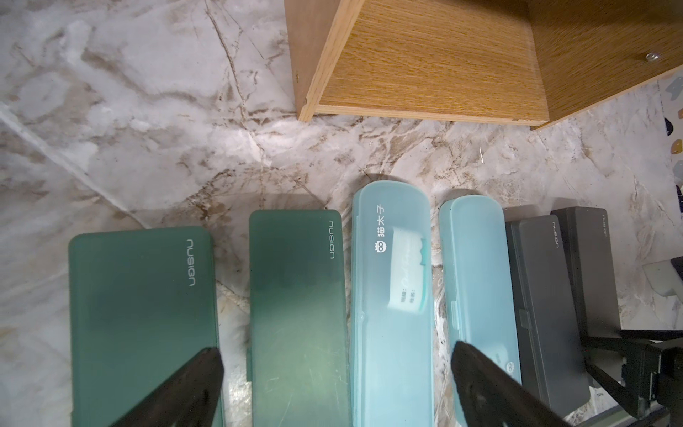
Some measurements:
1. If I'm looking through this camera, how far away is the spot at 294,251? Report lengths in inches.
6.7 inches
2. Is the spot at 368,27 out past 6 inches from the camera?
Yes
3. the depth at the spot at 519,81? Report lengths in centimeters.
28.2 centimeters
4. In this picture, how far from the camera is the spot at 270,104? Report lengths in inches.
7.9 inches
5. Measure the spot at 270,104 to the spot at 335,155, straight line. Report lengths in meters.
0.067 meters
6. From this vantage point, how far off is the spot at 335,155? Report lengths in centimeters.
21.7 centimeters
